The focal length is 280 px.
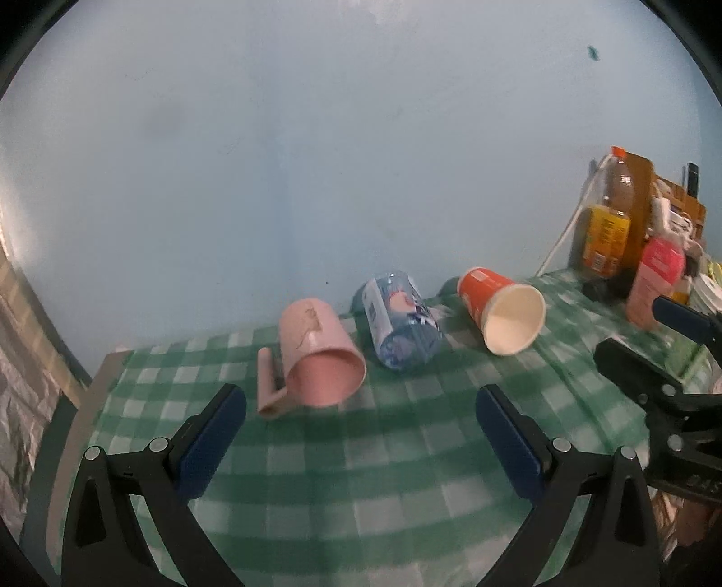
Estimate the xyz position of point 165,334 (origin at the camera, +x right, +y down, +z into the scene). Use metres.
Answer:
(-0.294, 0.044, 0.350)

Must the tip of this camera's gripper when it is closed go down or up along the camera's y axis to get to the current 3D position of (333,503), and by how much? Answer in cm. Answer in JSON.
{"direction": "down", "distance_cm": 11.8}

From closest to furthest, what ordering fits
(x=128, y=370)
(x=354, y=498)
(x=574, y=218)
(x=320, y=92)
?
(x=354, y=498)
(x=320, y=92)
(x=128, y=370)
(x=574, y=218)

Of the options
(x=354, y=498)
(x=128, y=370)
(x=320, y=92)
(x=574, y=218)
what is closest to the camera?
(x=354, y=498)

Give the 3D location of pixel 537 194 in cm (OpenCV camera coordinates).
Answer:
(29.0, -17.8, 35.2)

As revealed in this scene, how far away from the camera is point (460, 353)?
30.0 cm

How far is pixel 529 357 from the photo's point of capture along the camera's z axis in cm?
27.9

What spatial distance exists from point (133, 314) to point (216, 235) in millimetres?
201

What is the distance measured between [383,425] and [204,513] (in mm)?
183

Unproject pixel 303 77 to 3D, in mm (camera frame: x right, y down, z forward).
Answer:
(-59, -246, 221)

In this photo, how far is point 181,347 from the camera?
13.22 inches

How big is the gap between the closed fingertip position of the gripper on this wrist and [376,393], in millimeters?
147

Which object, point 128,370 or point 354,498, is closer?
point 354,498

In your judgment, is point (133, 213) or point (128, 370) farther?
point (128, 370)

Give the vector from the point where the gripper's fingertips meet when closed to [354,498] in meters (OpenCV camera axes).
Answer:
(-0.002, 0.114, 0.046)

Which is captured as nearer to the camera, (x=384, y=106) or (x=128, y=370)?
(x=384, y=106)

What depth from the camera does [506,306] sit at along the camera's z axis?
0.310 m

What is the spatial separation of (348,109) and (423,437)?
0.341m

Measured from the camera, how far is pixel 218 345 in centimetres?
33.9

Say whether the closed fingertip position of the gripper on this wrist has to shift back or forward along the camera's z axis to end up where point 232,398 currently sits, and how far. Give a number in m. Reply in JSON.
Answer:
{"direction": "back", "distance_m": 0.037}

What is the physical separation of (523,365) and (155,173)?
48.8cm

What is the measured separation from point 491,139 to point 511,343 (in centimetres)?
27.0

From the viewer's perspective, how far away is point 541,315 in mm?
271

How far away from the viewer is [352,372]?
0.265 m

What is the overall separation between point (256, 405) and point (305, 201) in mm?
232

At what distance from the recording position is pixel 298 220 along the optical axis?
0.313m

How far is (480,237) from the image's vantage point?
0.374 meters
